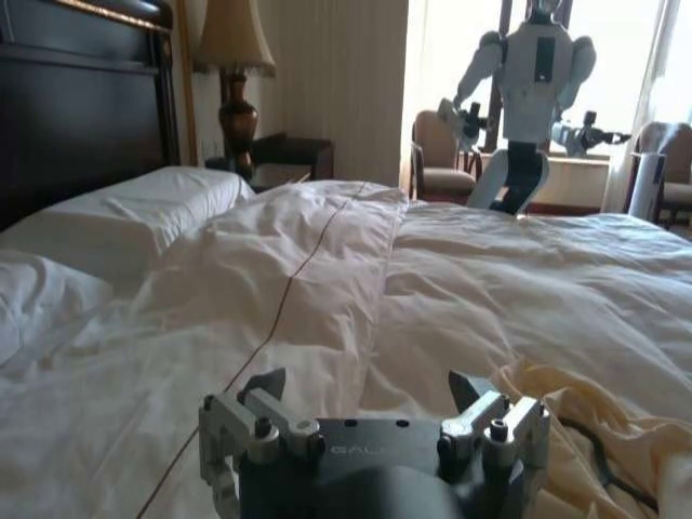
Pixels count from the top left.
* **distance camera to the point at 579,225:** 1.4 meters
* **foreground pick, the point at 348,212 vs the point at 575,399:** The point at 575,399
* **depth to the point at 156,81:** 1.6 meters
